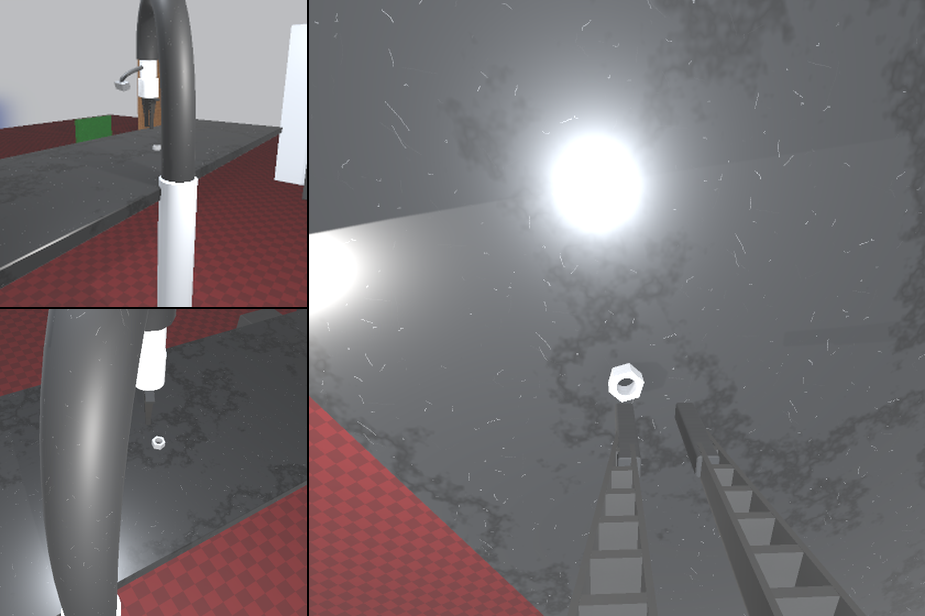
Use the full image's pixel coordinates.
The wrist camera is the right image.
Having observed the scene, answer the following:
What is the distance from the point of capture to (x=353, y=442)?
37.54 inches

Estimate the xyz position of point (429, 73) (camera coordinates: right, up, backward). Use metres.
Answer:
(-0.110, 0.138, -0.164)

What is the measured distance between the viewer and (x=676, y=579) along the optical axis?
1.098 ft

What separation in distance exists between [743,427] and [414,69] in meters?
0.364

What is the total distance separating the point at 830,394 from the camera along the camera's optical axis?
265 millimetres

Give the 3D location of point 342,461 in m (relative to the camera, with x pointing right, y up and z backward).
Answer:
(-0.953, -0.533, -0.974)

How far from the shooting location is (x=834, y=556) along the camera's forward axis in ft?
1.138

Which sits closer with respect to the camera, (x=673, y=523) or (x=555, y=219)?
(x=555, y=219)

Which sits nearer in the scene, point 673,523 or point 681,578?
point 673,523

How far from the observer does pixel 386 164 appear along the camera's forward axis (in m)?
0.177

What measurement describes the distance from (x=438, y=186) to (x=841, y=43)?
27.3cm

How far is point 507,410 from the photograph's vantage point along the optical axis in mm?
241

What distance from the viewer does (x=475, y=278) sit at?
0.668 ft

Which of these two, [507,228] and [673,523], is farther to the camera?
[673,523]

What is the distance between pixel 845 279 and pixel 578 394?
24.1cm

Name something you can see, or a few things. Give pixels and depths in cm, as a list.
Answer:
- nut (625,390): 23.8 cm

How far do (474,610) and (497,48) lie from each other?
78.31 inches

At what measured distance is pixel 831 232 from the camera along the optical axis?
0.215 meters
